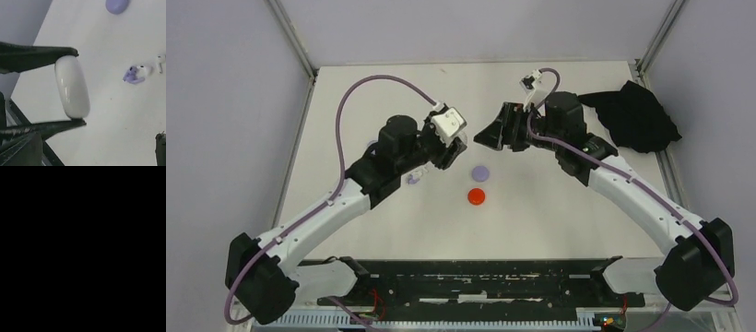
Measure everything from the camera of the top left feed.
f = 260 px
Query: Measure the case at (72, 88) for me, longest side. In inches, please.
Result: 1.8 in
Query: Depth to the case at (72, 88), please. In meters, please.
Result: 0.176 m
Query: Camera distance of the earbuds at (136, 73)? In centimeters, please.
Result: 45.3 cm
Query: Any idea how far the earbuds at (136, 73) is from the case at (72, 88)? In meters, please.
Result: 0.293 m
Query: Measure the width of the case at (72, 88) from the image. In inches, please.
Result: 0.8 in
